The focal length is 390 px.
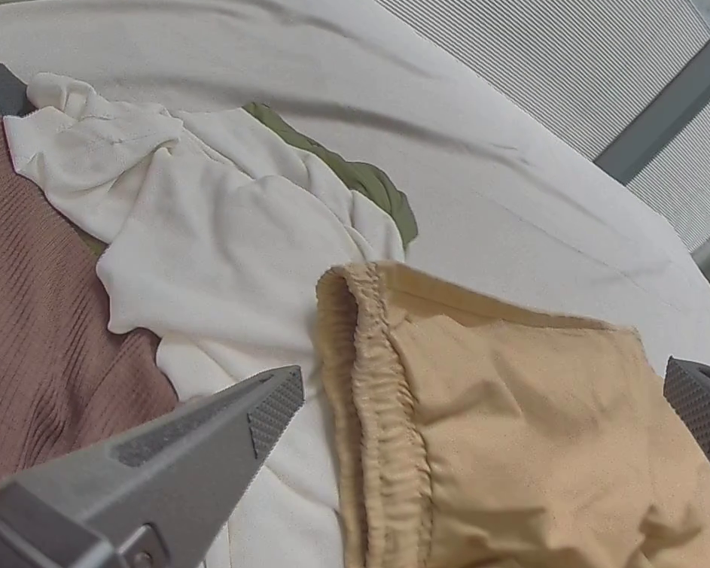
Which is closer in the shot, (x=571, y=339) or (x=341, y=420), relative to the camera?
(x=341, y=420)

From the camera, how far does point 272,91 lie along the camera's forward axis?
35.3cm

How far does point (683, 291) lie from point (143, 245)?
1.032m

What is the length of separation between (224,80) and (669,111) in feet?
4.697

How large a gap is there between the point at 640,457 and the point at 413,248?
0.265 meters

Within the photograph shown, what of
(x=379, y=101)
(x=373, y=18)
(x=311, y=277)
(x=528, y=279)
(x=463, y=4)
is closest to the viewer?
(x=311, y=277)

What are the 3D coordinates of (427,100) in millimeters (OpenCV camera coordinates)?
(104, -284, 557)

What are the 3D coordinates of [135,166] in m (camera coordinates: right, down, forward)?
(-0.121, -0.055, 0.202)

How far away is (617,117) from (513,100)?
449 mm

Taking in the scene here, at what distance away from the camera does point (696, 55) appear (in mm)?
860

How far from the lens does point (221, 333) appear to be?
0.555 ft

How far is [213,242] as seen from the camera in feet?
0.636

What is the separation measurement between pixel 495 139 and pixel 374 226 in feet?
1.606

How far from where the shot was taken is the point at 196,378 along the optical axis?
0.159 metres

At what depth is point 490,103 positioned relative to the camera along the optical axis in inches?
31.77

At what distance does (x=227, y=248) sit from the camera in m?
0.193

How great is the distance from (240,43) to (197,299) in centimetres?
33.0

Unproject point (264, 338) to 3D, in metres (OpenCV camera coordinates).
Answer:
(-0.039, 0.024, 0.175)

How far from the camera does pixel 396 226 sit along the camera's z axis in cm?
28.3

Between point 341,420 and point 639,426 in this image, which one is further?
point 639,426

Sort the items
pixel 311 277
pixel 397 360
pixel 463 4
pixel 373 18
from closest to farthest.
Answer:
pixel 397 360
pixel 311 277
pixel 373 18
pixel 463 4

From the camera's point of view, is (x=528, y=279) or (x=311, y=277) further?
(x=528, y=279)

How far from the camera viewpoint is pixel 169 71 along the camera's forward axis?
0.952 ft
